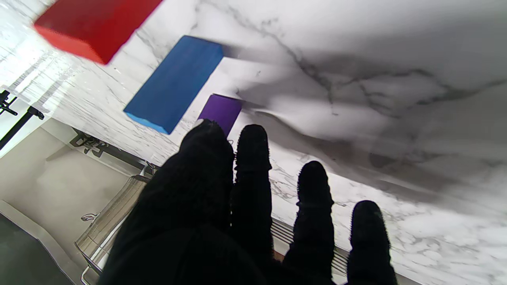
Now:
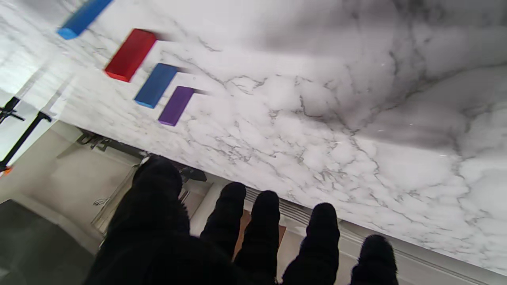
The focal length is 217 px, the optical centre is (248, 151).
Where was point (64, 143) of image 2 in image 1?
[55, 144]
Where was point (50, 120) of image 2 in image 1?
[42, 117]
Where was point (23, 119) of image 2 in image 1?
[16, 114]
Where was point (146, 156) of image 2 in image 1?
[147, 166]
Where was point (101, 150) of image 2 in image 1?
[96, 155]
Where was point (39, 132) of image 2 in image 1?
[28, 129]
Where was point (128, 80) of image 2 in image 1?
[108, 59]
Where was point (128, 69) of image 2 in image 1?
[112, 28]
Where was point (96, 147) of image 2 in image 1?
[90, 151]
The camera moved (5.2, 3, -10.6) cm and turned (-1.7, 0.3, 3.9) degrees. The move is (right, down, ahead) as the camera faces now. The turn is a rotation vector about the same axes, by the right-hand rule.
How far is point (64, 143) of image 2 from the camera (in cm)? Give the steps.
Same point in image 1: (55, 144)
Lens distortion: small
With the camera's turn undone = (55, 144) rotated by (1.7, -0.3, -3.9) degrees = (53, 151)
Parallax in x = 53 - 64 = -11 px
Pixels from centre = 53 - 248 = -195 px
Depth = (focal length × move right - pixels from centre × move ahead) / parallax = (217 × 5.2 - (-195) × (-10.6)) / (-11) = (1128.4 - 2067) / (-11) = -938.6 / (-11) = 85.3 cm
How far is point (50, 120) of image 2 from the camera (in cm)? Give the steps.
Same point in image 1: (42, 117)
Lens distortion: small
With the camera's turn undone = (42, 117) rotated by (1.7, -0.3, -3.9) degrees = (37, 124)
Parallax in x = 37 - 50 = -13 px
Pixels from centre = 37 - 248 = -211 px
Depth = (focal length × move right - pixels from centre × move ahead) / parallax = (217 × 5.2 - (-211) × (-10.6)) / (-13) = (1128.4 - 2236.6) / (-13) = -1108.2 / (-13) = 85.2 cm
